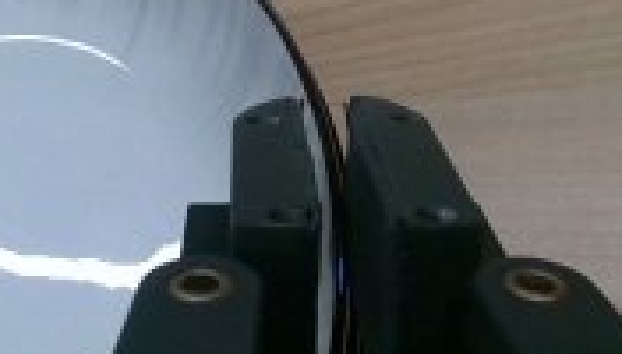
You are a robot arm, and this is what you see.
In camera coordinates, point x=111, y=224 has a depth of 161 mm.
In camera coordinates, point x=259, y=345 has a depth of 64 mm.
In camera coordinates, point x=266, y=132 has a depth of 92 mm.
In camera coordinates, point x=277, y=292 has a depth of 76 mm.
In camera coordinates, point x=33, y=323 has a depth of 154 mm.
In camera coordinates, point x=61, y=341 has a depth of 150 mm.
